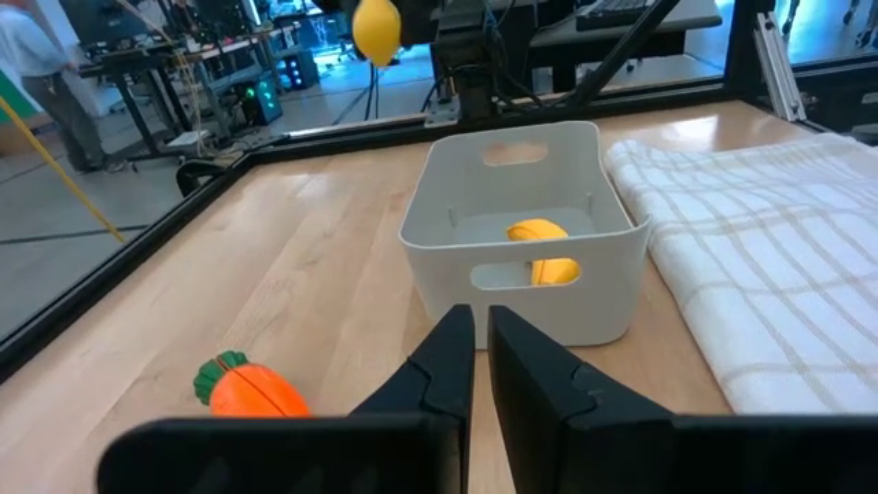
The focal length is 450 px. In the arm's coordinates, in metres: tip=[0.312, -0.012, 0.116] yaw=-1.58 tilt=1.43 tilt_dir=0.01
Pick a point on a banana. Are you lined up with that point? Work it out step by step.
Banana: at (554, 272)
Where the gripper would land if lowered straight down: below the picture
Gap right in the picture ≈ 0.045 m
Gap up in the picture ≈ 0.135 m
Picture right, in the arm's axes = (cos(yaw), sin(yaw)) = (cos(-1.58), sin(-1.58)) = (-0.009, -1.000)
Picture up, in the arm's axes = (-sin(yaw), cos(yaw)) = (1.000, -0.009)
Move = gap right × picture right + gap up × picture up = 0.045 × (-0.009, -1.000) + 0.135 × (1.000, -0.009) = (0.135, -0.046) m
Target = tip + move = (0.312, -0.012) + (0.135, -0.046) = (0.447, -0.058) m
Distance to move = √(0.135² + (-0.046)²) = 0.143 m
Lined up (within 0.02 m)? 0.143 ≥ 0.02, so no
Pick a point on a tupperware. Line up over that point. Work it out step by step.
Tupperware: at (453, 225)
Where the gripper would land if lowered straight down: below the picture
Gap right in the picture ≈ -0.017 m
Gap up in the picture ≈ 0.289 m
Picture right, in the arm's axes = (cos(yaw), sin(yaw)) = (cos(-1.58), sin(-1.58)) = (-0.009, -1.000)
Picture up, in the arm's axes = (-sin(yaw), cos(yaw)) = (1.000, -0.009)
Move = gap right × picture right + gap up × picture up = -0.017 × (-0.009, -1.000) + 0.289 × (1.000, -0.009) = (0.289, 0.014) m
Target = tip + move = (0.312, -0.012) + (0.289, 0.014) = (0.601, 0.002) m
Distance to move = √(0.289² + 0.014²) = 0.289 m
Lined up to begin with (within 0.02 m)? 0.289 ≥ 0.02, so no
